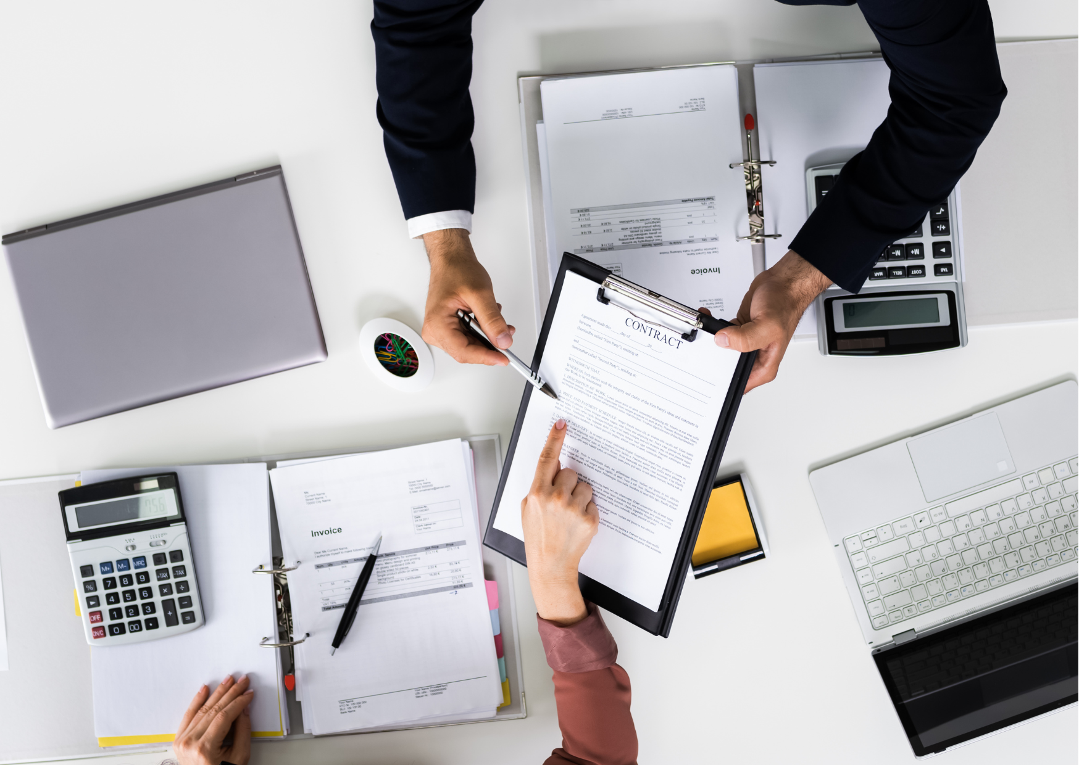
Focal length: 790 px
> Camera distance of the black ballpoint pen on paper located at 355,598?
870 mm.
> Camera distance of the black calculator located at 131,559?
881 mm.
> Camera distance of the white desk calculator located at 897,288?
876 mm.
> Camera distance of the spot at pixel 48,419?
891 mm.
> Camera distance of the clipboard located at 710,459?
739 mm.
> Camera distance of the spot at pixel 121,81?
892 mm.
